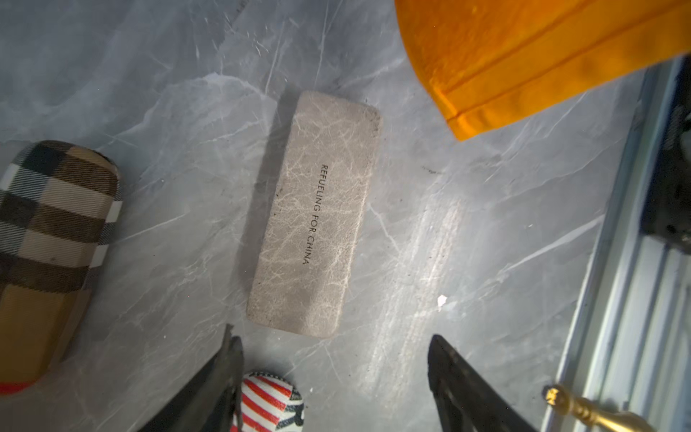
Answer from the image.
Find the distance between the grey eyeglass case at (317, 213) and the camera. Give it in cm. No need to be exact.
About 17cm from the camera.
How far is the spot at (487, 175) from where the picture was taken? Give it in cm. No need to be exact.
The spot at (487, 175) sits about 22cm away.
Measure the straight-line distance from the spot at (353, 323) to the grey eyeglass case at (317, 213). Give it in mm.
Estimated: 96mm.
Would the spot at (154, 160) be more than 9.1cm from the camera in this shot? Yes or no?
yes
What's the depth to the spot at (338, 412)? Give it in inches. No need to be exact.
Estimated at 8in.
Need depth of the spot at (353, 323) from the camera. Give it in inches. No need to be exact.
About 8in.
